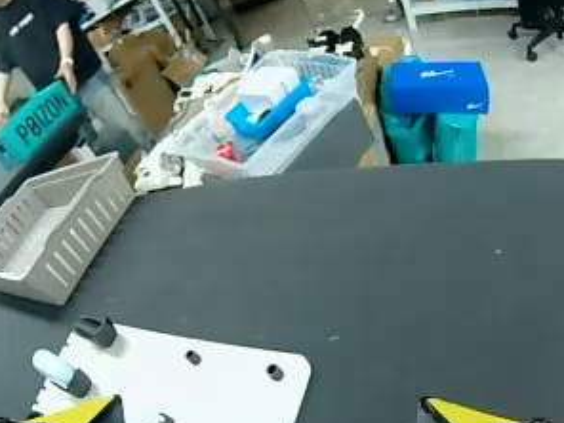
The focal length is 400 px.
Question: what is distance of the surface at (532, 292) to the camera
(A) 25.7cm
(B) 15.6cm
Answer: A

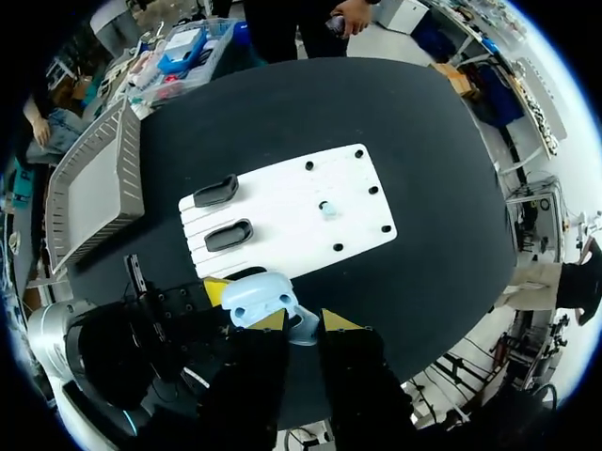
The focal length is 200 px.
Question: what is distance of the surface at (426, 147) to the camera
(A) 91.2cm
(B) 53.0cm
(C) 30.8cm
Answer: C

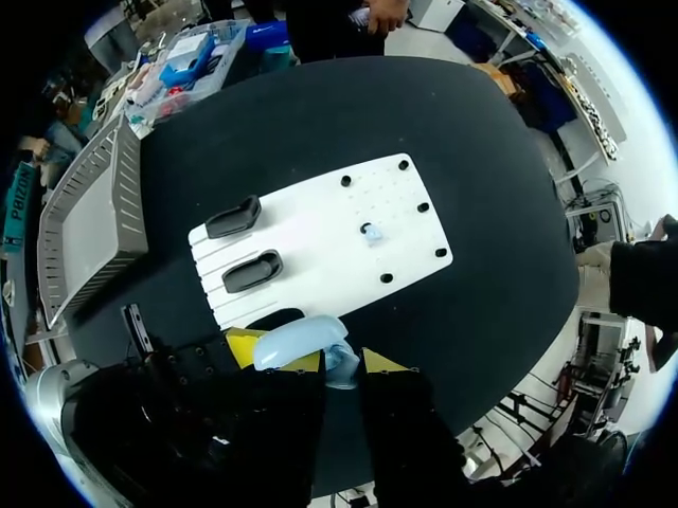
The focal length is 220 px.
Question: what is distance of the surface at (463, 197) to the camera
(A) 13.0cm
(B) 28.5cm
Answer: B

